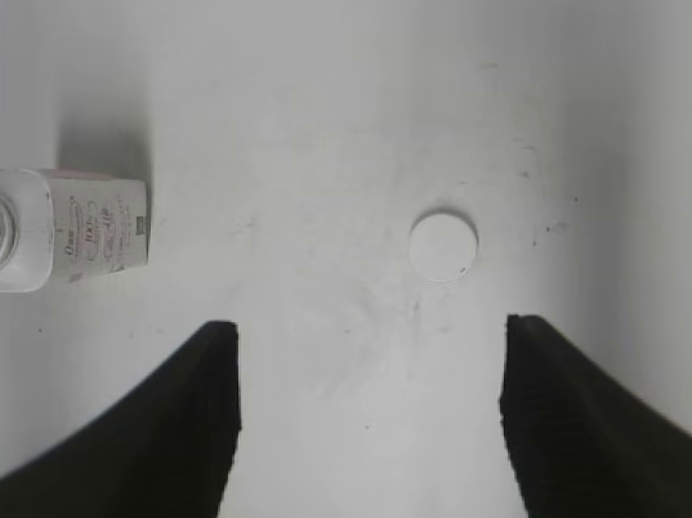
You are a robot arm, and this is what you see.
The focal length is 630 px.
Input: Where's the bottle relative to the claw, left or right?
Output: left
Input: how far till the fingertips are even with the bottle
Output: ~169mm
